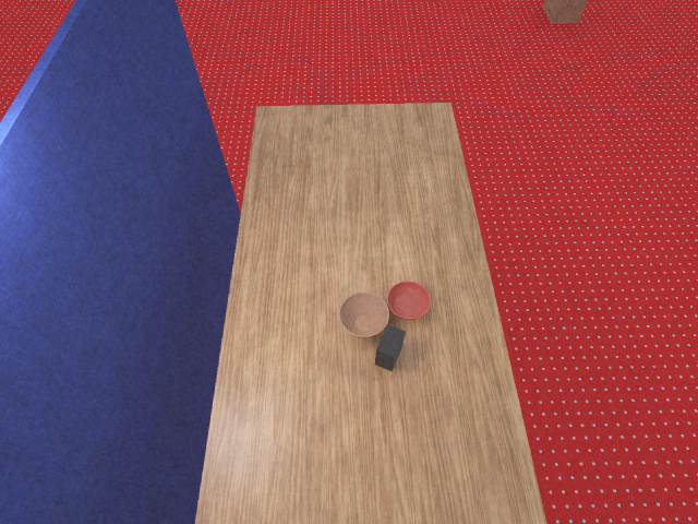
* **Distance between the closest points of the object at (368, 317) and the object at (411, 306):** 0.010 metres
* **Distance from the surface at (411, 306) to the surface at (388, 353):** 0.186 metres
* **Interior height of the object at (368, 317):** 0.047 metres
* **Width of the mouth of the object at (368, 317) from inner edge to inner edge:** 0.113 metres
